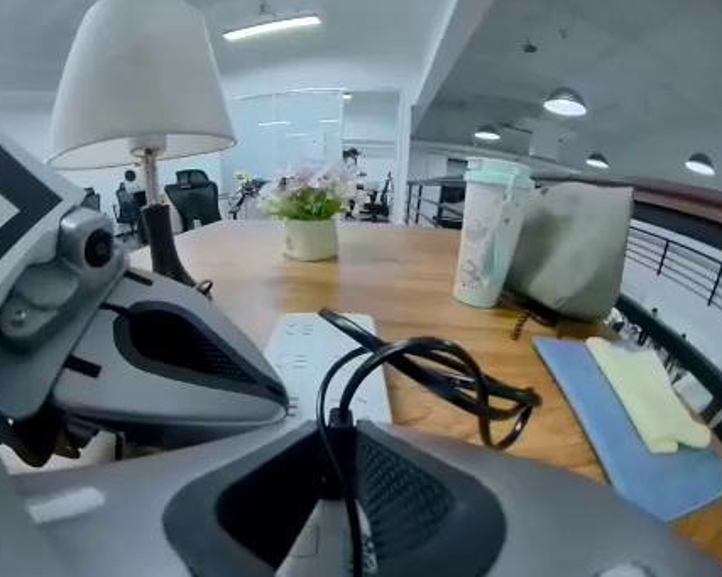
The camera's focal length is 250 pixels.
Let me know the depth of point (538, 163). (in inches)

175.1 inches.

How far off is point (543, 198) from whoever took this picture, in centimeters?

32.4 centimeters.

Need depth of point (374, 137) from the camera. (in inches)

151.2 inches.

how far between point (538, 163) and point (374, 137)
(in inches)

136.7 inches.

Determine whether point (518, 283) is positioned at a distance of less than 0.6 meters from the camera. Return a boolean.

True

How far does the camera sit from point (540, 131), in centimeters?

412.9 centimeters.

